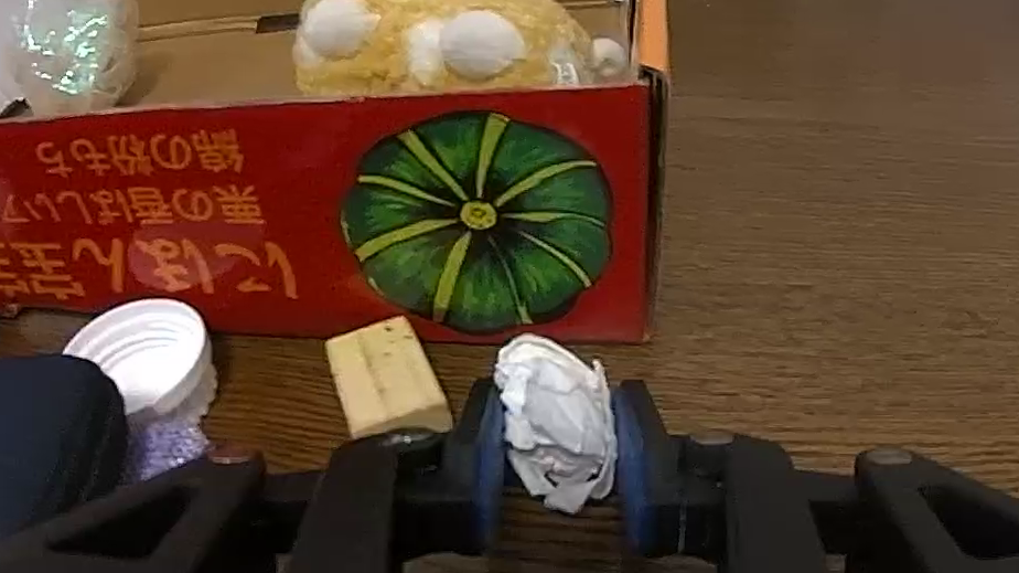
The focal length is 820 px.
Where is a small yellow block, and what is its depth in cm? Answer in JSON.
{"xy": [388, 386], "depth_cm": 17.2}
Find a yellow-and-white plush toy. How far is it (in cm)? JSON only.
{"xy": [431, 18], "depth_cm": 24.7}
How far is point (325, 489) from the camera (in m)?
0.081
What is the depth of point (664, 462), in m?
0.100
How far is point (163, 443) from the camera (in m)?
0.145
